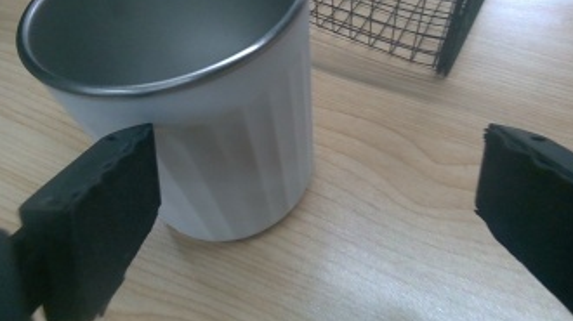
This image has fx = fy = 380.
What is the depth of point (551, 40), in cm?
22.5
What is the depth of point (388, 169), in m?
0.182
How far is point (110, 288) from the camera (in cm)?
6.9
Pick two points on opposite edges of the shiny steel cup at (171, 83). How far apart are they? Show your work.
Actual size ≈ 7.5 cm
Edge pixels: (48, 86), (310, 80)
Size in the image = sqrt((310 - 48)^2 + (86 - 80)^2) = 262 px
